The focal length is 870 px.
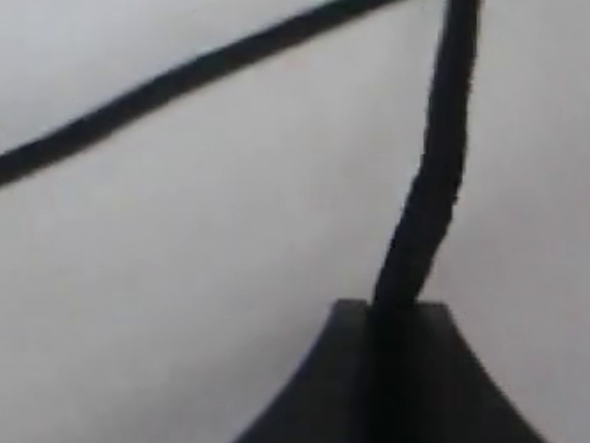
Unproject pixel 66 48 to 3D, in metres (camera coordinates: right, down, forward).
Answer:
(-0.051, -0.039, 0.200)

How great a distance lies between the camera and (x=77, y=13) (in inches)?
7.82

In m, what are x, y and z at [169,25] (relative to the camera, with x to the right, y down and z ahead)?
(-0.029, -0.045, 0.200)

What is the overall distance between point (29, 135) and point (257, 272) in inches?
2.38

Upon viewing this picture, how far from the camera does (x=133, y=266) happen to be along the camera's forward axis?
0.683 ft

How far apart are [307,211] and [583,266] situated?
7.0 centimetres

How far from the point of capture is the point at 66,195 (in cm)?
20.5

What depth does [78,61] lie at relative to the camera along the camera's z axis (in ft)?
0.657

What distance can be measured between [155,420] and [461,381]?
0.134 m

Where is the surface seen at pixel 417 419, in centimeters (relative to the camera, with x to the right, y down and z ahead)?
(1.3, 2.0, 9.1)

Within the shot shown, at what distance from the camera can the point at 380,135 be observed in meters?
0.207

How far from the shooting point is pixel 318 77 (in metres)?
0.204

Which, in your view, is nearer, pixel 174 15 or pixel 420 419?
pixel 420 419

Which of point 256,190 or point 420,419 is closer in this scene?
point 420,419

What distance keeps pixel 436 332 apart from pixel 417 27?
11.4 cm

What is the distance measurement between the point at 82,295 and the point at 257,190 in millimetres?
46

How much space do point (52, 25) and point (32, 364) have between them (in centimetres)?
7.7

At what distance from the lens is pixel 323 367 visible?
0.319 feet

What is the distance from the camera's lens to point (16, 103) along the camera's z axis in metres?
0.201

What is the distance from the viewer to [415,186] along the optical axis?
20.6 centimetres
